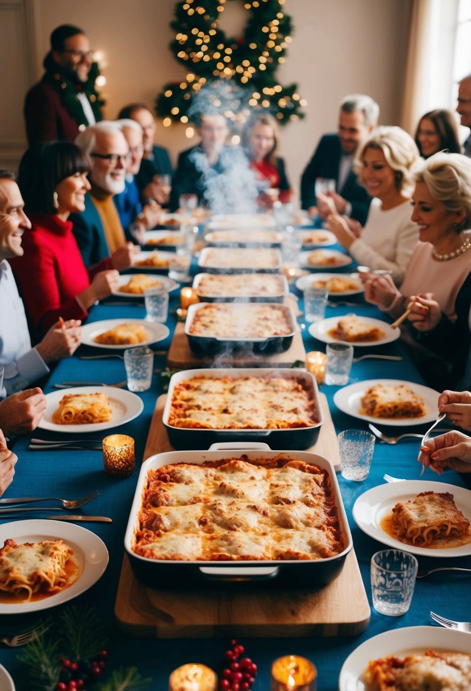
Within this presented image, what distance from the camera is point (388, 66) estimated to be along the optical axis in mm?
7223

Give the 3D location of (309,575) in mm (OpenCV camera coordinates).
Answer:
(133, 413, 1208)

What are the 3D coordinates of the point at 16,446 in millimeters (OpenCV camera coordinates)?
(-598, 276, 1840)

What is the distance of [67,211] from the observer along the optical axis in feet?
10.6

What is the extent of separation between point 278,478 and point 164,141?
6.54m

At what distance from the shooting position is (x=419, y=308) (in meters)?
2.60

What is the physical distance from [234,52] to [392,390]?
5.84m

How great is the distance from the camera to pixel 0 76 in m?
7.30

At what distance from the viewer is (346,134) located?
5.22 metres

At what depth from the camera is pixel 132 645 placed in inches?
46.2

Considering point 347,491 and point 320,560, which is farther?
point 347,491

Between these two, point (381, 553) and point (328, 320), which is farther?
point (328, 320)

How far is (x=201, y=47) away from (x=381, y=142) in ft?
13.4

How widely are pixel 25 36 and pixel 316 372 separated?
647 centimetres

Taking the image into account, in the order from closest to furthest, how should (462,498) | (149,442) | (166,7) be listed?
1. (462,498)
2. (149,442)
3. (166,7)

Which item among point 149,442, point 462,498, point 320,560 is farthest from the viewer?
point 149,442

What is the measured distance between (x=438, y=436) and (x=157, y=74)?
652 centimetres

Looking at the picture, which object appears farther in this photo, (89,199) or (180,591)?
(89,199)

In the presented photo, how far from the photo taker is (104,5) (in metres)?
7.08

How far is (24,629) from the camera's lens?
1.18 metres

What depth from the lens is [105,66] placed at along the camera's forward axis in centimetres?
725

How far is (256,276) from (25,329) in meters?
1.13

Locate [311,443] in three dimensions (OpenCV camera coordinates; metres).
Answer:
(0.20, 0.26, 1.75)
